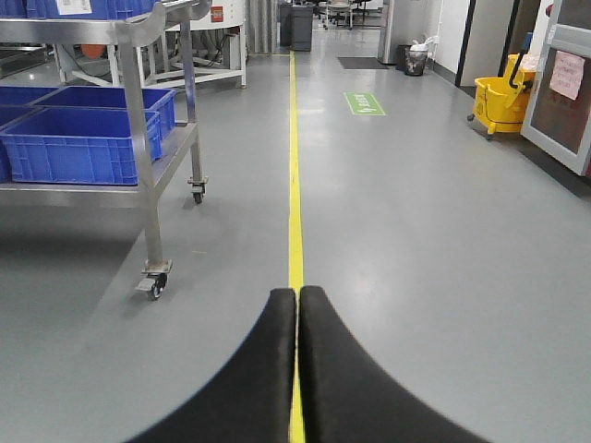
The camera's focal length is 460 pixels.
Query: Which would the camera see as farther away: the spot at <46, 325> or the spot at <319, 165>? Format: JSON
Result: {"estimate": "spot at <319, 165>"}
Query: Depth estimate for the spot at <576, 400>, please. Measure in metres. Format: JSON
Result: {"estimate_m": 1.24}
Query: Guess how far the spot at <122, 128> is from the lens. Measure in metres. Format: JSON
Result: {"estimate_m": 1.64}
